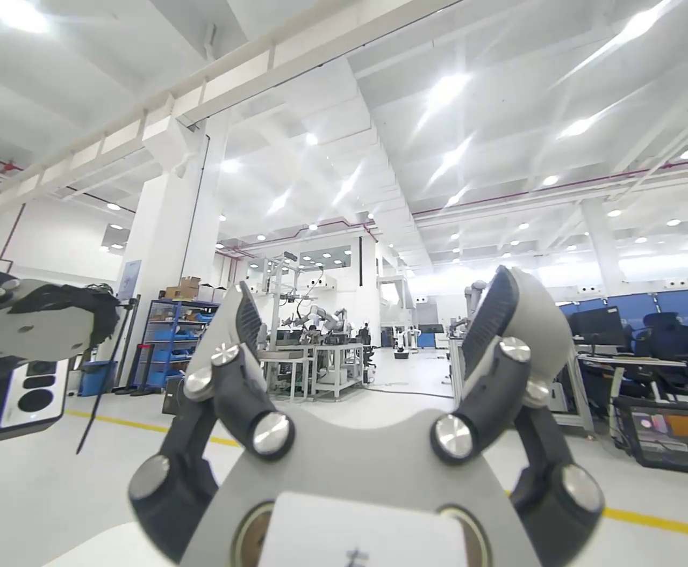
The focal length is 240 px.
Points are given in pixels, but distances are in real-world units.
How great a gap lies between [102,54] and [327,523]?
6154 mm

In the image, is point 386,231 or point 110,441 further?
point 386,231

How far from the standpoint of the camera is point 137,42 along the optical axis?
137.47 inches

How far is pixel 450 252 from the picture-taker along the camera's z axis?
7.753 m

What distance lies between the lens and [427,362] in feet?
20.720

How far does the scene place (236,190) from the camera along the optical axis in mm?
5880

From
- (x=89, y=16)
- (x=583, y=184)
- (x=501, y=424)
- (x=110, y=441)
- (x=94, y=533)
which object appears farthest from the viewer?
(x=583, y=184)

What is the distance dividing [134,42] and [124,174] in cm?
283.7

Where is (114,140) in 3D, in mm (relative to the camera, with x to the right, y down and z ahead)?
(-4755, -2382, 4557)

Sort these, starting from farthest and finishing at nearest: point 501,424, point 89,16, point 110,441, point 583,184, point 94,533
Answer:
1. point 583,184
2. point 89,16
3. point 110,441
4. point 94,533
5. point 501,424

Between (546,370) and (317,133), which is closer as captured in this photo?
(546,370)

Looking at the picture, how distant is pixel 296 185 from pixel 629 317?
6.077 m

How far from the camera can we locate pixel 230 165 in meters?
5.315

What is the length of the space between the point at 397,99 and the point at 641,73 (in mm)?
3513

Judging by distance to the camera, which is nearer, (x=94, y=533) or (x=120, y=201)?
(x=94, y=533)

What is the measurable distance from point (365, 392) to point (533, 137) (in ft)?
18.664

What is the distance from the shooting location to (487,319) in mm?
85

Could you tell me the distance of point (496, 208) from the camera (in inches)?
254.49

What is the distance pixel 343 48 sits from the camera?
11.022 feet

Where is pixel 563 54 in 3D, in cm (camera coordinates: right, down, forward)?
(281.3, -299.4, 339.2)

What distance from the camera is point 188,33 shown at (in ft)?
11.592

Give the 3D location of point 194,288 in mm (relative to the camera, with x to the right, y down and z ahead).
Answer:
(-2975, 397, 4184)

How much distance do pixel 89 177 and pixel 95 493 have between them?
258.53 inches
